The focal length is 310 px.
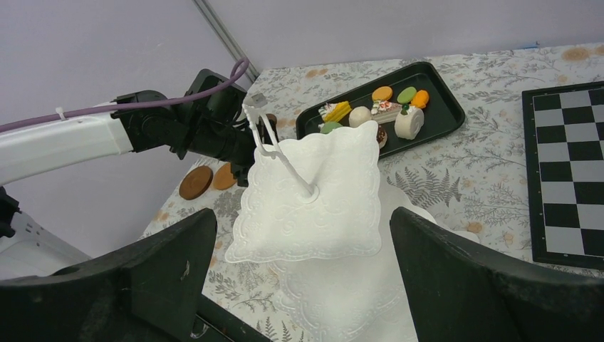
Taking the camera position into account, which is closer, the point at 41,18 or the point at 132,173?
the point at 41,18

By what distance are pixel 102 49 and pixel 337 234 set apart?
0.797m

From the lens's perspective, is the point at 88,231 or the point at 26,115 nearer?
the point at 26,115

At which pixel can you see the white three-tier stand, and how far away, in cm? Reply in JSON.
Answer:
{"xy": [313, 192], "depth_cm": 30.4}

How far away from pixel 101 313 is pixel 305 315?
0.329 meters

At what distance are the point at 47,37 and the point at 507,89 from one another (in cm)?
96.4

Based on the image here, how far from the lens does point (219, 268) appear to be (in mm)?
644

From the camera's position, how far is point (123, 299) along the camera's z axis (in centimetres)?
7.2

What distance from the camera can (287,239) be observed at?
28.5cm

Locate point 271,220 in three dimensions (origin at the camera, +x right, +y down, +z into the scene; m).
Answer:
(-0.034, 0.046, 0.308)

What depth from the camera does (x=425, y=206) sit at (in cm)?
52.1

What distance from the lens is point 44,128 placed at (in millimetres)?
372

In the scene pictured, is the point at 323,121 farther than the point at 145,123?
Yes

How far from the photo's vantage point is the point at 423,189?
541 mm

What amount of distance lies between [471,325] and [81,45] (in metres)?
0.917

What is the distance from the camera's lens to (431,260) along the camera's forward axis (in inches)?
3.98

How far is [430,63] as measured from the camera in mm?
689

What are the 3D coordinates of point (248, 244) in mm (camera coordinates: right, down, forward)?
(-54, 67, 295)
